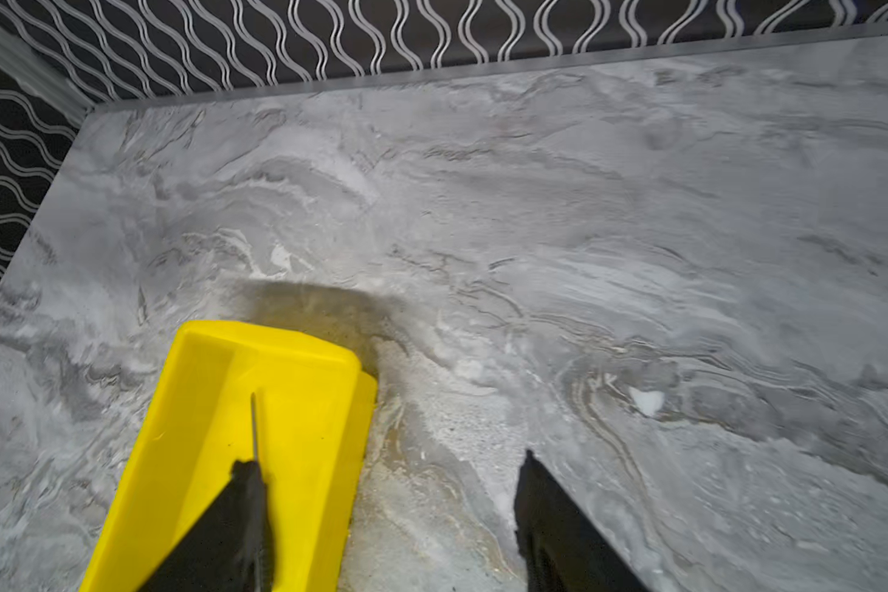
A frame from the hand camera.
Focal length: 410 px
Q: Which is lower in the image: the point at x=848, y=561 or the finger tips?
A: The point at x=848, y=561 is lower in the image.
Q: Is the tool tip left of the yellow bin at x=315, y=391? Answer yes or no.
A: No.
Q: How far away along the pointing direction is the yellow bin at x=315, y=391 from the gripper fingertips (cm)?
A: 22.5 centimetres in the pointing direction.
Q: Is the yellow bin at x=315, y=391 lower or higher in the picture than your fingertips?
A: In the picture, the yellow bin at x=315, y=391 appears higher than the fingertips.
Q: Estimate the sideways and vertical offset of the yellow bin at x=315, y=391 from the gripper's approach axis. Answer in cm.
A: The gripper should go 7.9 centimetres left and 18.7 centimetres down.
